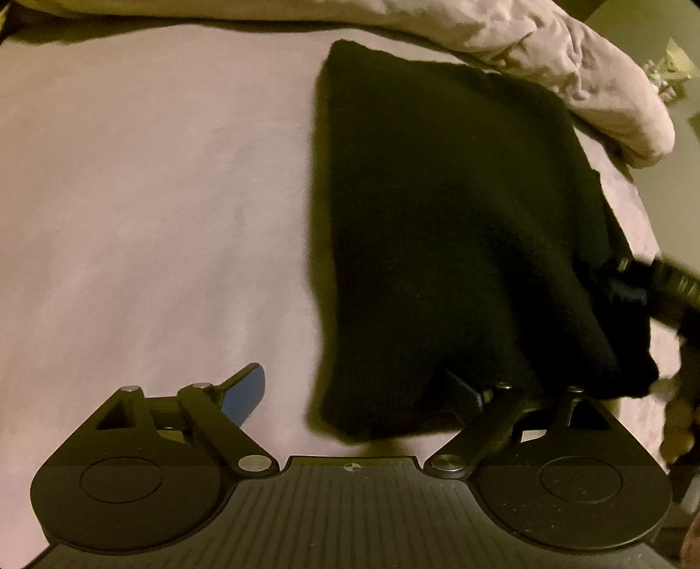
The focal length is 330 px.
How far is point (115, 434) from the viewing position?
6.1 centimetres

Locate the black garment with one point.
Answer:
[446,228]

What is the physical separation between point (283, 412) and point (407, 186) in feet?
0.450

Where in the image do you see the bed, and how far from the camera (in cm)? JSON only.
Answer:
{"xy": [153, 197], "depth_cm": 17.8}

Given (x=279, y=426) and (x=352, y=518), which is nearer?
(x=352, y=518)

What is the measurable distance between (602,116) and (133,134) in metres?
0.660

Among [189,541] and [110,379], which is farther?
[110,379]

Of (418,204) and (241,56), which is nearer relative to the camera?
(418,204)

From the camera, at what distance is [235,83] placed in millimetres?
228

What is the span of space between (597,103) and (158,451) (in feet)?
2.163

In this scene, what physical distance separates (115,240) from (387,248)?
0.527 feet

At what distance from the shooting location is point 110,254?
159 millimetres

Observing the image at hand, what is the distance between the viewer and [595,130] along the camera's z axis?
1.474 feet

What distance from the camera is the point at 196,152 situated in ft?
0.650

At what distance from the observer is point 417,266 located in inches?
6.25

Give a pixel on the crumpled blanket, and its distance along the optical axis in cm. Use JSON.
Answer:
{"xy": [591, 83], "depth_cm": 36.2}

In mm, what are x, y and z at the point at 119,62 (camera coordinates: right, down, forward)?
(-219, -216, 196)

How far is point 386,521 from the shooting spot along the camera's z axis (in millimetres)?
47

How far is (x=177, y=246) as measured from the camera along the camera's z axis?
175 millimetres

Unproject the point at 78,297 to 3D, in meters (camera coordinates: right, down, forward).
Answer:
(-0.158, 0.004, 0.144)
